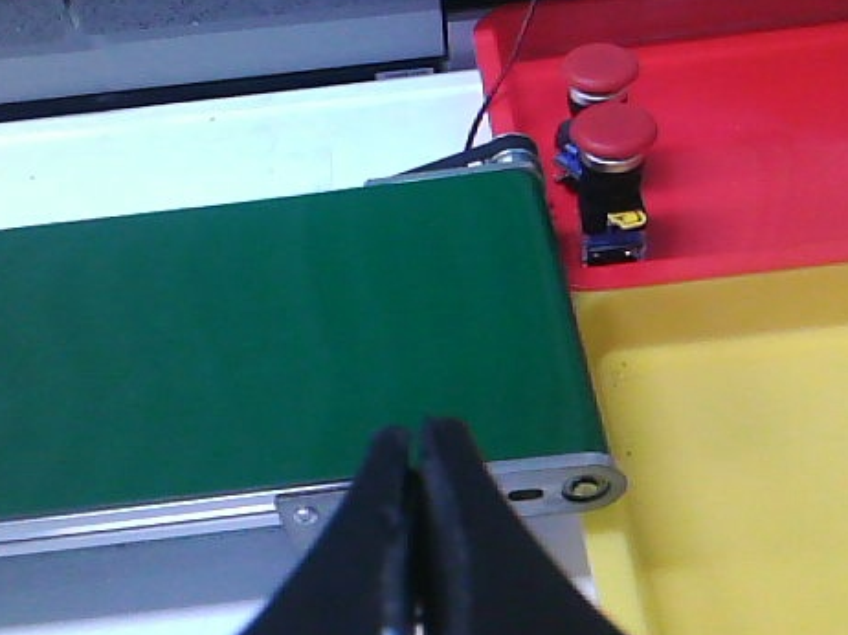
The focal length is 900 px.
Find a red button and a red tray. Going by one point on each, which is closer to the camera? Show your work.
Red button: pixel (612, 131), depth ≈ 40.0 cm
Red tray: pixel (825, 100), depth ≈ 52.5 cm
Comparison: 40.0 < 52.5
Closer to the camera: red button
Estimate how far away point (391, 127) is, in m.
0.554
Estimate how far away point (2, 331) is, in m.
0.360
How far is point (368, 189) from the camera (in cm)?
40.0
